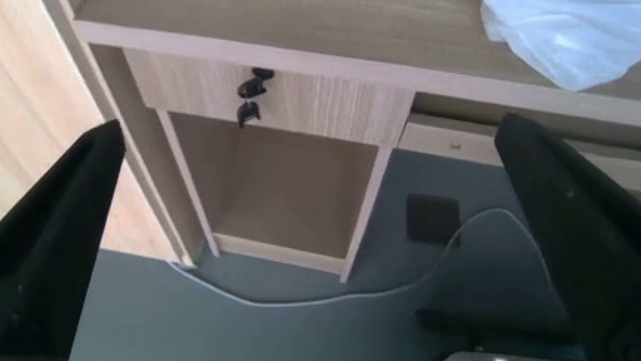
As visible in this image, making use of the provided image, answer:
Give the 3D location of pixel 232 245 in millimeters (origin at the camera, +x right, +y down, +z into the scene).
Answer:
(-192, 140, 1025)

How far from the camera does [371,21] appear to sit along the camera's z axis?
0.444m

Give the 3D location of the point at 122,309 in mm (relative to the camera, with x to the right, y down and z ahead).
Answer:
(-433, 282, 1016)

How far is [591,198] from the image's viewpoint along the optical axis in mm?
103

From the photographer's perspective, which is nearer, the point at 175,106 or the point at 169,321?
the point at 175,106

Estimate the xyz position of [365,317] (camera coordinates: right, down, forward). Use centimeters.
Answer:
(9.1, 28.8, 105.2)

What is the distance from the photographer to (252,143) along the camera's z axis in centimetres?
106.8

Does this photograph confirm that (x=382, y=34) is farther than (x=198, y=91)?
No

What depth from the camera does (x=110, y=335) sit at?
0.987 metres

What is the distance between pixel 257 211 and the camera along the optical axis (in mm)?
1005

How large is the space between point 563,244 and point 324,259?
0.898m

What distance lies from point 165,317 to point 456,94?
32.31 inches

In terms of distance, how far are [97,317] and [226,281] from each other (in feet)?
0.947

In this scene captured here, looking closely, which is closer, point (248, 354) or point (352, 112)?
point (352, 112)

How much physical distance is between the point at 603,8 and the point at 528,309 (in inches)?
33.22

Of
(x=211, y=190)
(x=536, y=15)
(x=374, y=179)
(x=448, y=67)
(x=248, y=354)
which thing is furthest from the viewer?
(x=248, y=354)

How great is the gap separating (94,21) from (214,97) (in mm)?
148

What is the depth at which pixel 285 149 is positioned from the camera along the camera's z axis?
1069mm

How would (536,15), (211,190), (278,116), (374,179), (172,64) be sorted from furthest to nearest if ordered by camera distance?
(211,190), (374,179), (278,116), (172,64), (536,15)

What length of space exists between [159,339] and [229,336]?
5.81 inches

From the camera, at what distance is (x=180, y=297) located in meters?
1.038

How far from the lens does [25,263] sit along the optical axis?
0.260ft

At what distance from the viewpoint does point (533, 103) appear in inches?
17.38
